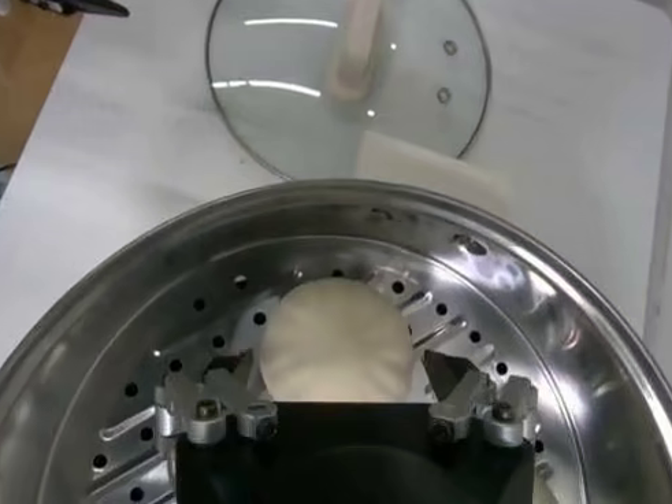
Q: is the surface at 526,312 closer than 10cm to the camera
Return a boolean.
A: false
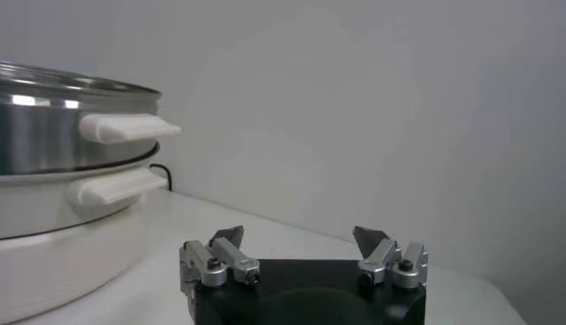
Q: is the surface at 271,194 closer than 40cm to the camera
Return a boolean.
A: false
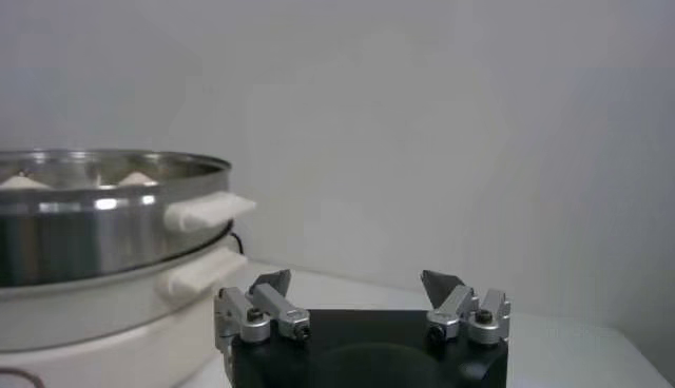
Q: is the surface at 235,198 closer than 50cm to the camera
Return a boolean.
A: true
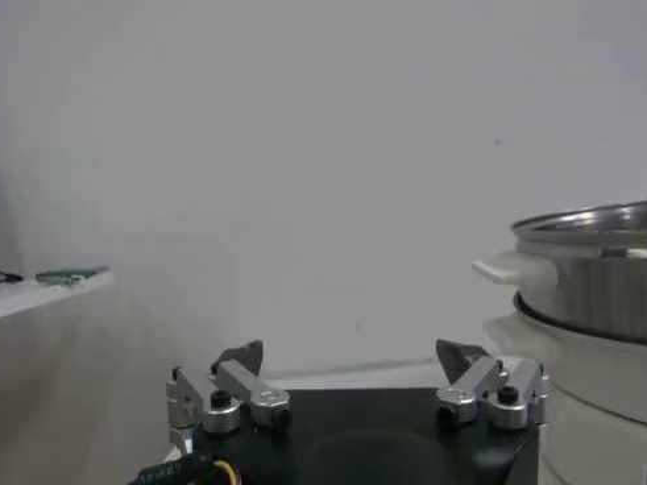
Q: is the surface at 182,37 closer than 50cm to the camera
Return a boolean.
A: false
